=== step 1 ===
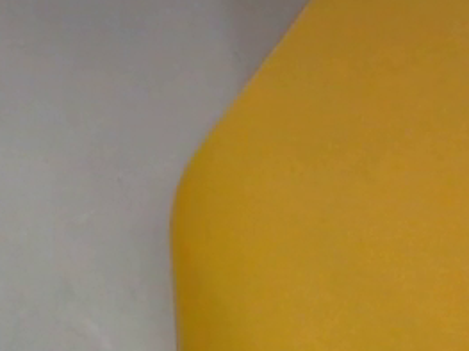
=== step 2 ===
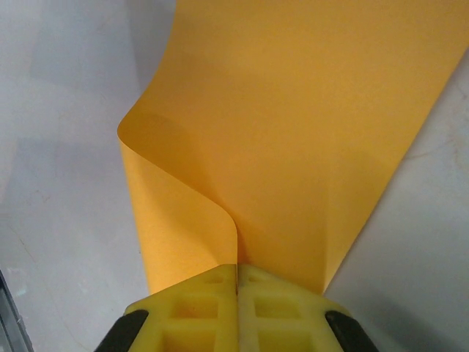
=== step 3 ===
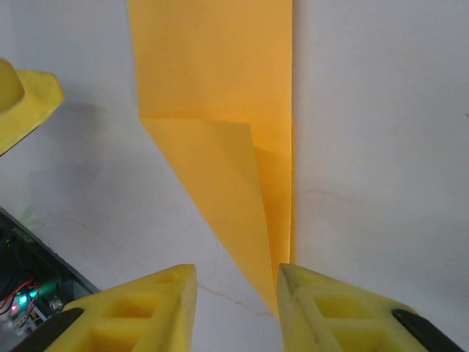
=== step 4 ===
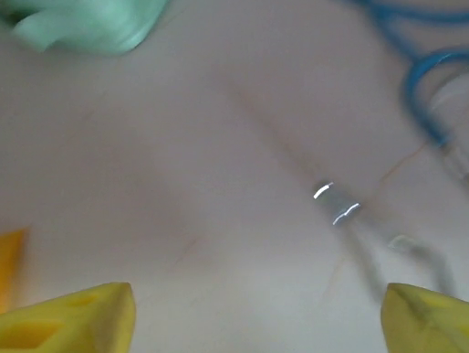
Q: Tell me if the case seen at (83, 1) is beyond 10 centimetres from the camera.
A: Yep
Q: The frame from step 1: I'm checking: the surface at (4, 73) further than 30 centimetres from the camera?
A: Nope
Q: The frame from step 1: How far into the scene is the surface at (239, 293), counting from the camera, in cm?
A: 12.8
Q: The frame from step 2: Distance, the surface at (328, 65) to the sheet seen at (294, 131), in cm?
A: 2.0
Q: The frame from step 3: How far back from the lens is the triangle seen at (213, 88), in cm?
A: 13.5
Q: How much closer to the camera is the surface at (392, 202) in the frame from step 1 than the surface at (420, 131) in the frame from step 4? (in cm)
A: 11.3
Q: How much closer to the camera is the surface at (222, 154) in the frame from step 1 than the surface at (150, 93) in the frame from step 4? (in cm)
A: 18.8
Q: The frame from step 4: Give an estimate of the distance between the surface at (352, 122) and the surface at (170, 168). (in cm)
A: 14.4
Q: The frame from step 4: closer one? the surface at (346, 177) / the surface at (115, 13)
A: surface at (346, 177)
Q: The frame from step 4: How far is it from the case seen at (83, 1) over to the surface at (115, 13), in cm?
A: 2.6
